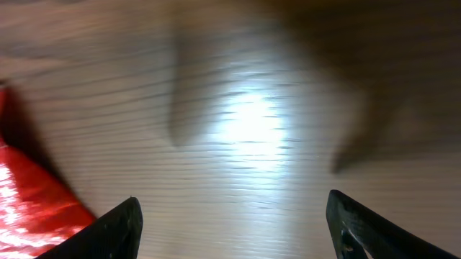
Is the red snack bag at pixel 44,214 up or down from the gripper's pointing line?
Down.
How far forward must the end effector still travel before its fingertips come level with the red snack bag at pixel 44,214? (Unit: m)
0.033 m.
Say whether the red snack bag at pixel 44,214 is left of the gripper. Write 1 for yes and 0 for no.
1
